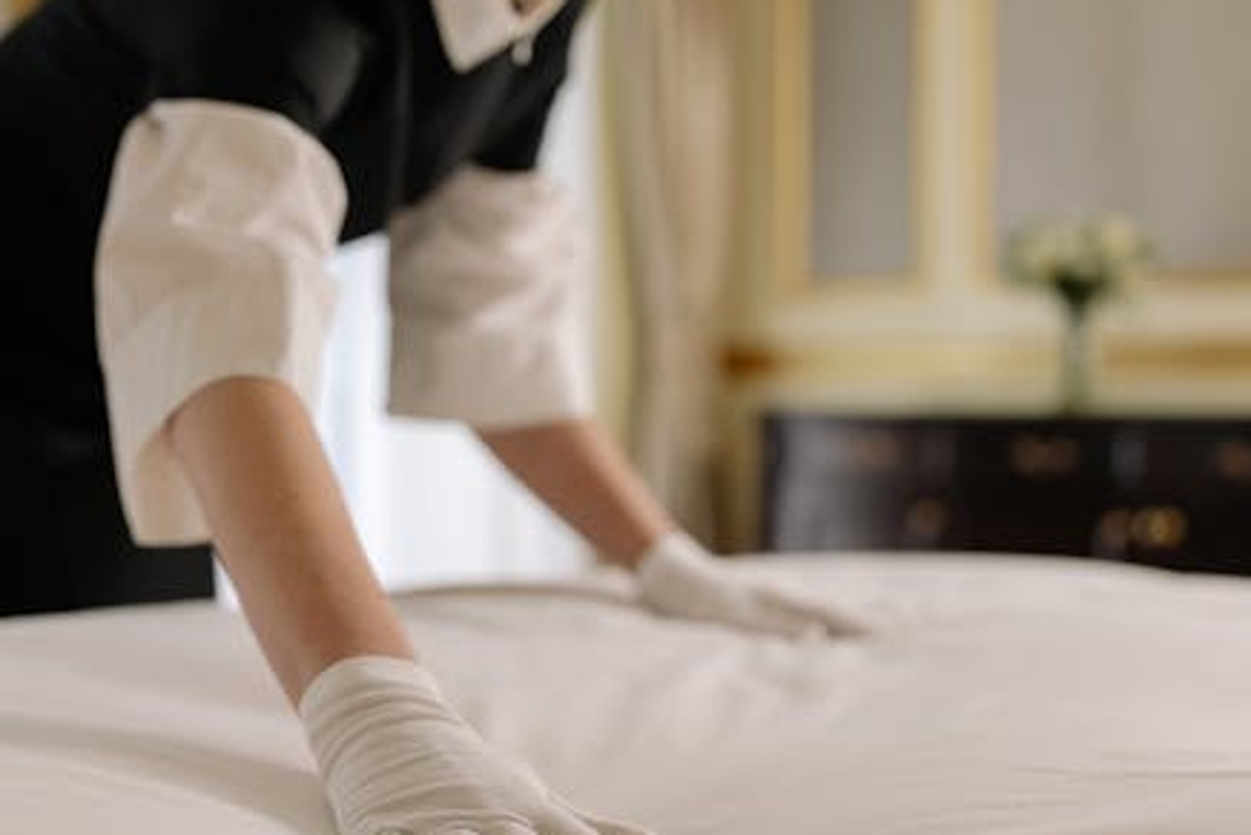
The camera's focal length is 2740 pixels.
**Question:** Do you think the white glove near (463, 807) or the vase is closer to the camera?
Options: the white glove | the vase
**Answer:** the white glove

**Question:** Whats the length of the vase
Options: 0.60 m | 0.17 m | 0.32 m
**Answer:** 0.17 m

